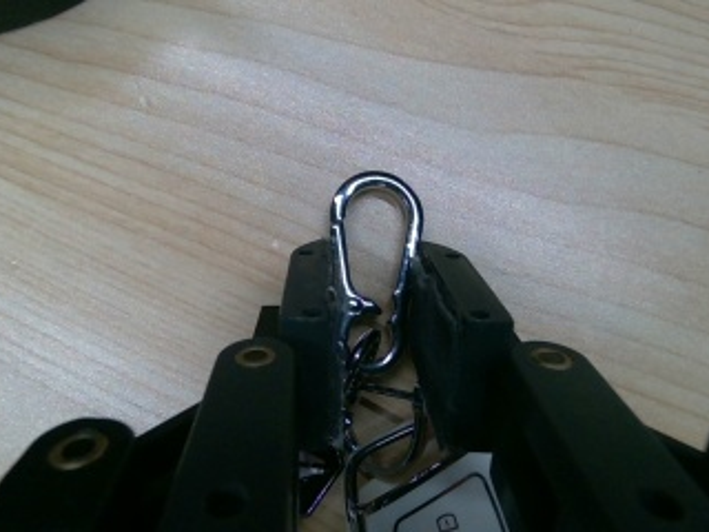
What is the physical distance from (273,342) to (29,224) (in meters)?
0.076

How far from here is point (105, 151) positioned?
4.40 inches

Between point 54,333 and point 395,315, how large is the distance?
3.02 inches

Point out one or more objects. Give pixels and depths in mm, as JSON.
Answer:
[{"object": "silver carabiner clip", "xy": [371, 236], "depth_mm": 114}]

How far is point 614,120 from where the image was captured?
0.403 feet

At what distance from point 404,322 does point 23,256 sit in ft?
0.288

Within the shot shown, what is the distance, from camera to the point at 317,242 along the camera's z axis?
0.360 ft

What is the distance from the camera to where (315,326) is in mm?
72

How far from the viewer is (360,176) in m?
0.113

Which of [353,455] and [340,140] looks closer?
[353,455]

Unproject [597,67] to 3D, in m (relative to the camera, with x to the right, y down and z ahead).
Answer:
(0.062, -0.051, 0.125)

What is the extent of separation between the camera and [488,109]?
12.1cm

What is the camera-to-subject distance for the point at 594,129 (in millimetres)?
122

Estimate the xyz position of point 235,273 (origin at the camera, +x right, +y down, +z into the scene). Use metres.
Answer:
(-0.027, 0.002, 0.111)

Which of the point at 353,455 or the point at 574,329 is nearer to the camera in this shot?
the point at 353,455

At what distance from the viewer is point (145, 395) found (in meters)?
0.105

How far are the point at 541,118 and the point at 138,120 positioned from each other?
0.324 ft
